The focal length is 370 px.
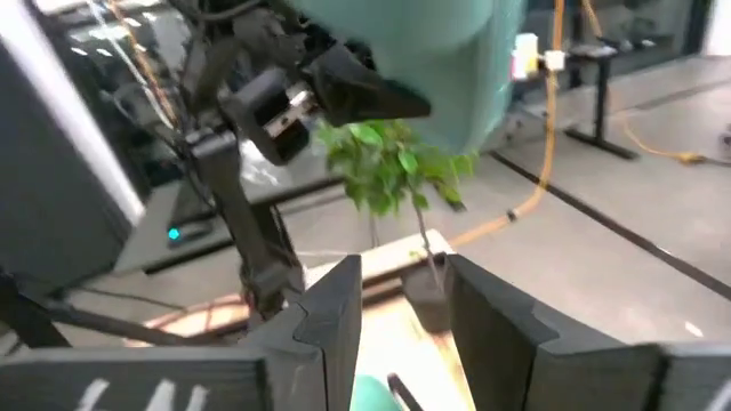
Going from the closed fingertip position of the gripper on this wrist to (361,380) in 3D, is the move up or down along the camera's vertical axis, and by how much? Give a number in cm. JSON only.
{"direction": "down", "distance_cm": 17.5}

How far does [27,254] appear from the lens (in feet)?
8.665

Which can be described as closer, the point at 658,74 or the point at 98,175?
the point at 98,175

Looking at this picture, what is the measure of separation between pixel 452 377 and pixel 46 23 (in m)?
3.888

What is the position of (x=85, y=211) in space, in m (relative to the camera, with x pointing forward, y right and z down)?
(2.949, -2.313, 0.034)

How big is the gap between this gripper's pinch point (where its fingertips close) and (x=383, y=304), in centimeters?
68.7

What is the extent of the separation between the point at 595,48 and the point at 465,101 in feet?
9.954

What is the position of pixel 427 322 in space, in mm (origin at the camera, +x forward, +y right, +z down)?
(649, 97, 202)

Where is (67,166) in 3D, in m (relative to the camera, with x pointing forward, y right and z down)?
(2.861, -2.378, -0.323)

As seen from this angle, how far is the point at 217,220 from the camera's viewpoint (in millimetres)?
1114

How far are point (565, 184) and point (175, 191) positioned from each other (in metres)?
2.642

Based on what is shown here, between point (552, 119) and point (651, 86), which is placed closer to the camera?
point (552, 119)

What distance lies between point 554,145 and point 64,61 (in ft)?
13.973

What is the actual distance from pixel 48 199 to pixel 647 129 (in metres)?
4.974

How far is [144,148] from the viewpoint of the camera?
353.5 centimetres

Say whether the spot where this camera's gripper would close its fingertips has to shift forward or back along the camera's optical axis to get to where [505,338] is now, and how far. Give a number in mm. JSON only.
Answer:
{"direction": "back", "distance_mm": 41}

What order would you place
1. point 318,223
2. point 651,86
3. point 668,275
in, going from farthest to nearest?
point 651,86
point 318,223
point 668,275

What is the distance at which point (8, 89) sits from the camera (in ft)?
8.391

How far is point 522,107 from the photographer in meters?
3.894

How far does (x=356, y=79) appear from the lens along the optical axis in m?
0.265

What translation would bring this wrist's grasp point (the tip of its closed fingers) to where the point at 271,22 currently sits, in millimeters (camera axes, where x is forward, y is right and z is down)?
(252, -110, -200)

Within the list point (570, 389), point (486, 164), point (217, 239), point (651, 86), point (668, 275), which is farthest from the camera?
point (651, 86)

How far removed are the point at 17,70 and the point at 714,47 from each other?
6.725 metres

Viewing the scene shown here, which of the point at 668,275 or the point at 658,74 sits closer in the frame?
the point at 668,275

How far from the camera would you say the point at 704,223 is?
213.4 cm

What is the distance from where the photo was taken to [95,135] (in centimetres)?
312.1

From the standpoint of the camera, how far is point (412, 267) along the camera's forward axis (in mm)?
725
